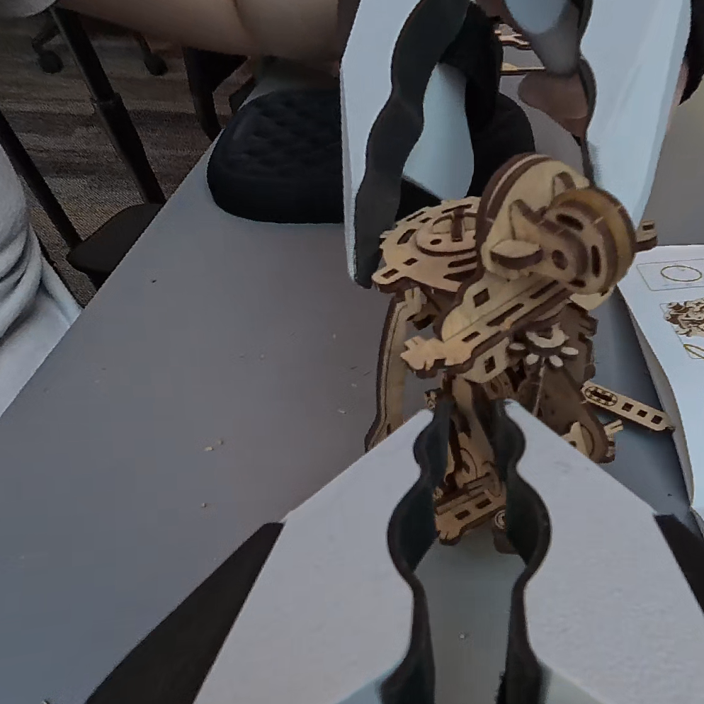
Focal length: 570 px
Can you tell how far the surface at <666, 509> is from the camera?

~176 millimeters

Could you tell me how far apart the surface at <605, 395> and the surface at <663, 508> really are?

~51 millimeters

Give me the range from the camera to the surface at <554, 215>.

~113 millimeters

what depth is the surface at <183, 438> at

~241 millimeters

Camera distance of the surface at <605, 395>?

~211 millimeters

Would you say the surface at <270, 629> sits under 100 millimeters away from the camera? Write 1 for yes and 0 for no.

1

The surface at <663, 508> or the surface at <328, 184>: which one is nearer the camera?

the surface at <663, 508>

